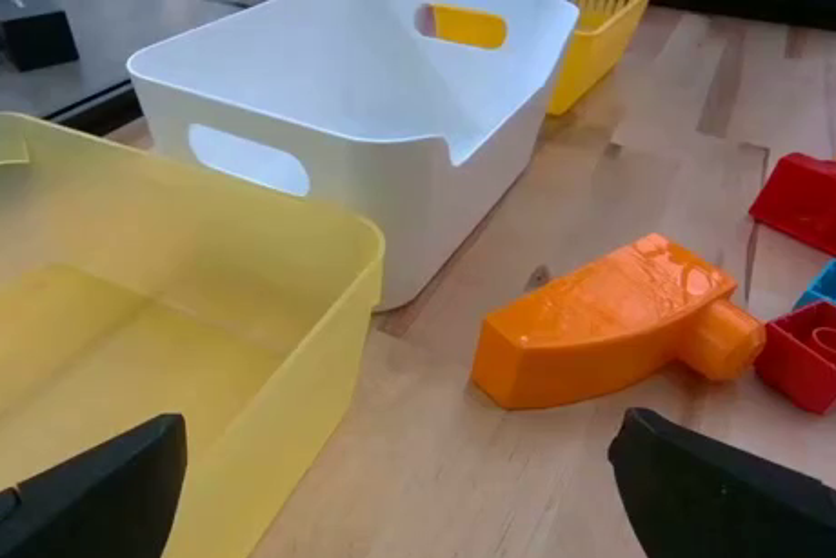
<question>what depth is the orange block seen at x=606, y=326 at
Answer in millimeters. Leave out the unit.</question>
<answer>199</answer>
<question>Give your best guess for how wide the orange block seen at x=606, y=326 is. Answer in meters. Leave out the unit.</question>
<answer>0.050</answer>
